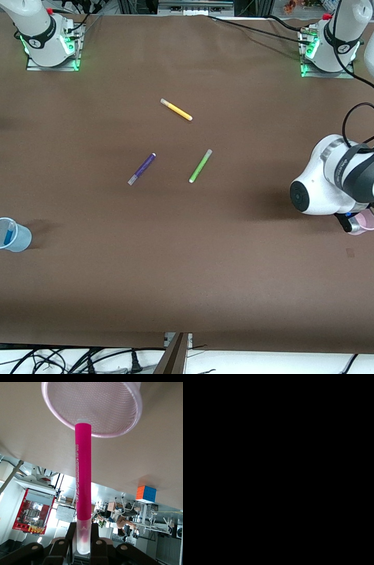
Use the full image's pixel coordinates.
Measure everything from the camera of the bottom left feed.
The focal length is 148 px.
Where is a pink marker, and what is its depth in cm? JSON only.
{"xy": [82, 477], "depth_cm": 13.2}
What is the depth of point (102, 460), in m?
0.471
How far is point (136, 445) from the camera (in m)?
0.342
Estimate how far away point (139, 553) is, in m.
0.102
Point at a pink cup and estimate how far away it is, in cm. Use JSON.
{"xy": [92, 407], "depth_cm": 17.5}
